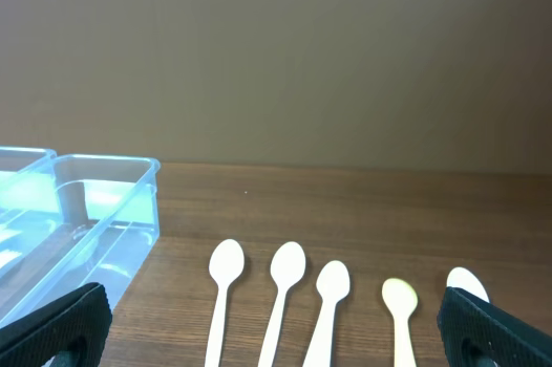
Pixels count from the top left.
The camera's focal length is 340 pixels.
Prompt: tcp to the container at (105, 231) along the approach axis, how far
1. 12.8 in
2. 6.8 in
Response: 2

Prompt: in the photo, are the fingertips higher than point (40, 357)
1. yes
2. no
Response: 1

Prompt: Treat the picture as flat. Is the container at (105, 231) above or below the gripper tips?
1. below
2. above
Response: 2

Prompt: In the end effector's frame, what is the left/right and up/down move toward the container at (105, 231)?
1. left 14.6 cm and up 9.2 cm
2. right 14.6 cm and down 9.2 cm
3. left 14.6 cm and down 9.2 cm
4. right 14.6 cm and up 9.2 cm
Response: 3

